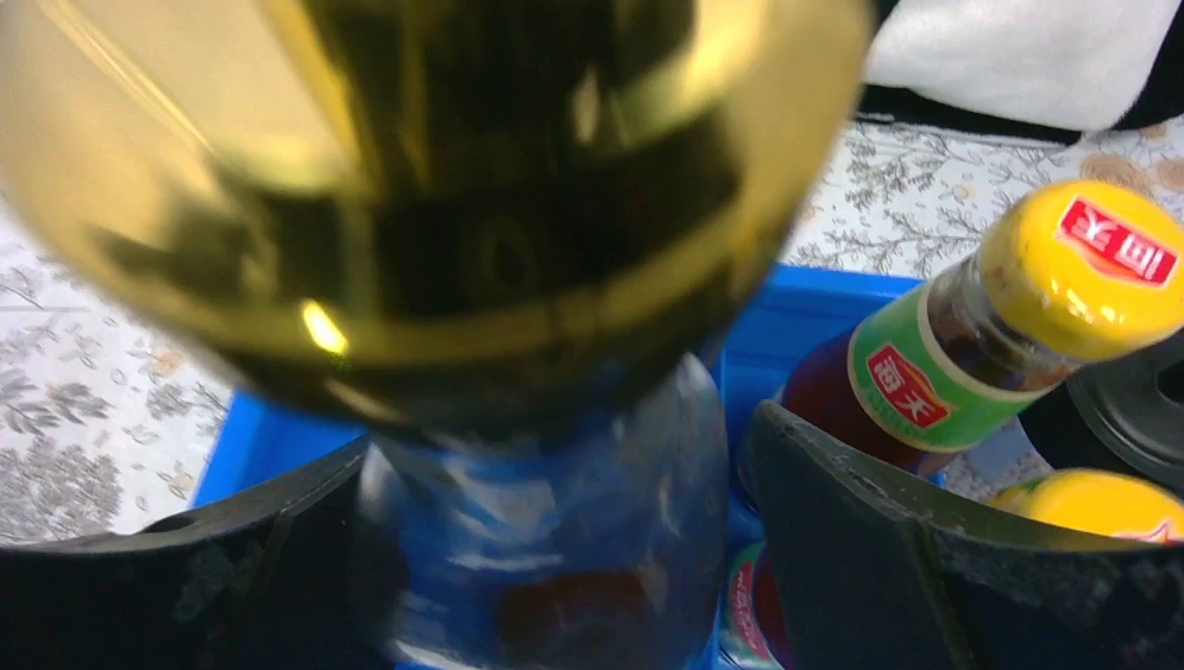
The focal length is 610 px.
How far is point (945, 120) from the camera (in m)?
0.36
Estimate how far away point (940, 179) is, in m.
0.36
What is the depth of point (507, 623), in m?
0.09
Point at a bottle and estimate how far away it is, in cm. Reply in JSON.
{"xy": [1063, 299], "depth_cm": 10.2}
